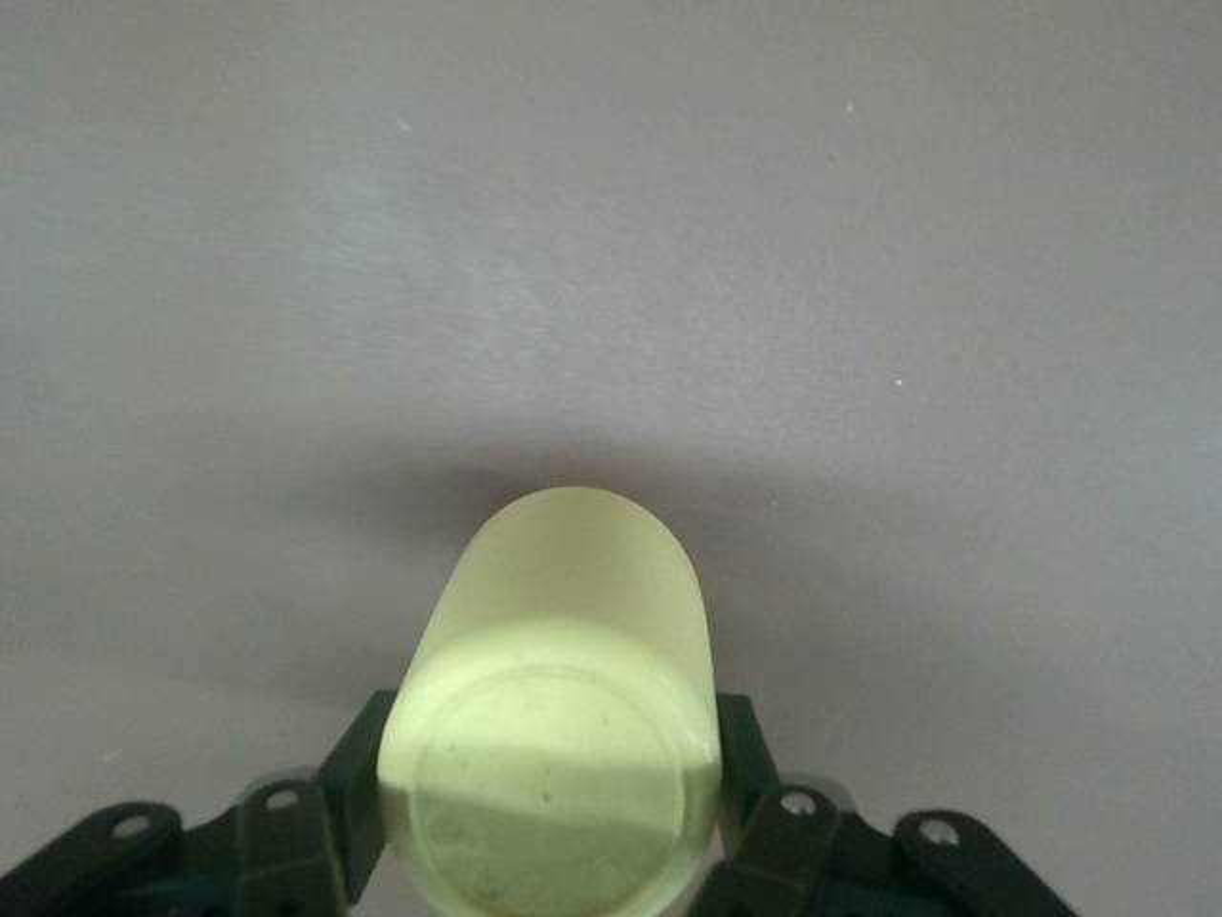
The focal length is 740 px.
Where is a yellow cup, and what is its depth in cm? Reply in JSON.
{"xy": [548, 759], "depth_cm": 11.5}
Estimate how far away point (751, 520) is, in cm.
22.9
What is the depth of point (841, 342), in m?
0.225
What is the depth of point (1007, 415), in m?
0.228
